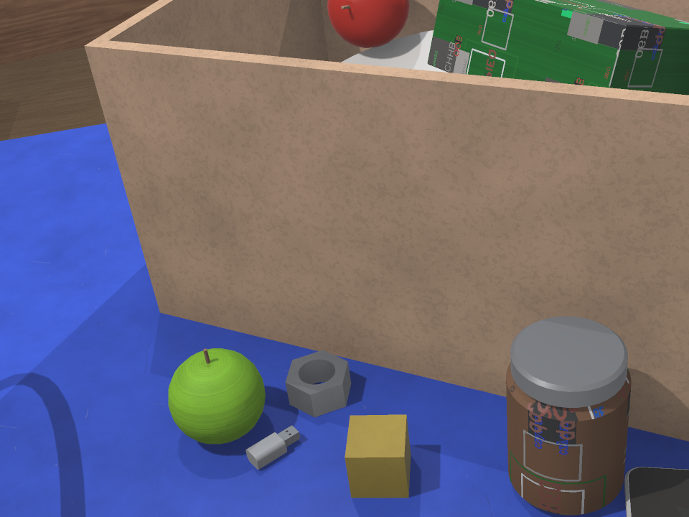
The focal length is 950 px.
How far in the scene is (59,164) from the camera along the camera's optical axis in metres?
0.97

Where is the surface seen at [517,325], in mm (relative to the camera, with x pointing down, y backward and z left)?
(41, -581, -106)

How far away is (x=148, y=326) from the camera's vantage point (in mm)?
726

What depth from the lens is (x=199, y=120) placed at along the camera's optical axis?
606 millimetres

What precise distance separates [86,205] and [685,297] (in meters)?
0.57

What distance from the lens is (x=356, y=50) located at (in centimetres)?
87.0

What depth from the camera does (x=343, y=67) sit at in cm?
53.9

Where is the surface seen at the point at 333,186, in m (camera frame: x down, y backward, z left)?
(-0.045, -0.586, 0.007)

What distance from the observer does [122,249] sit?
0.82 m

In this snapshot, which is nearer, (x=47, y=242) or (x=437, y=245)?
(x=437, y=245)

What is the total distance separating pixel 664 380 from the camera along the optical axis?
21.79 inches

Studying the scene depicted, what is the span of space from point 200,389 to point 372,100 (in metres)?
0.20

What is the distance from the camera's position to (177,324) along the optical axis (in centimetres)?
72.4

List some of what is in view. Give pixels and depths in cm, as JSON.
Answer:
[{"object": "nut", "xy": [314, 373], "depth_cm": 64.7}, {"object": "block", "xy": [378, 456], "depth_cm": 54.3}]

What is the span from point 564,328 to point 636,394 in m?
0.09

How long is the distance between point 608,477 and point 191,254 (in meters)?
0.33

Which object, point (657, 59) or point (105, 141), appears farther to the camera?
point (105, 141)

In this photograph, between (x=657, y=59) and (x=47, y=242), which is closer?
(x=657, y=59)
